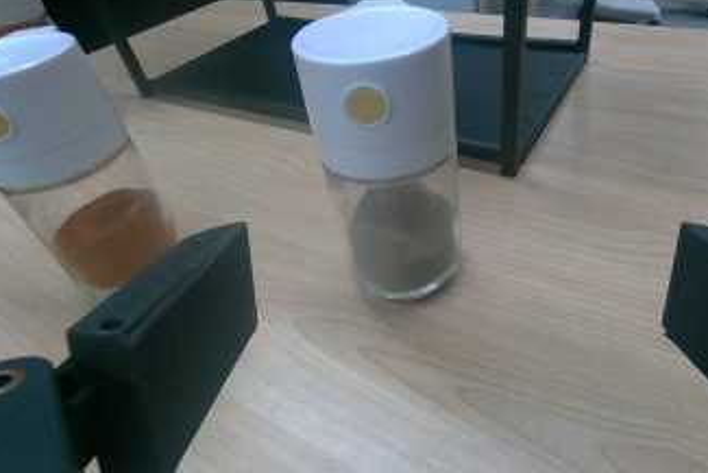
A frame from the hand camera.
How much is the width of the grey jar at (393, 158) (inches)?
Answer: 2.2 inches
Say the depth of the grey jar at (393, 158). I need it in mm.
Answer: 182 millimetres
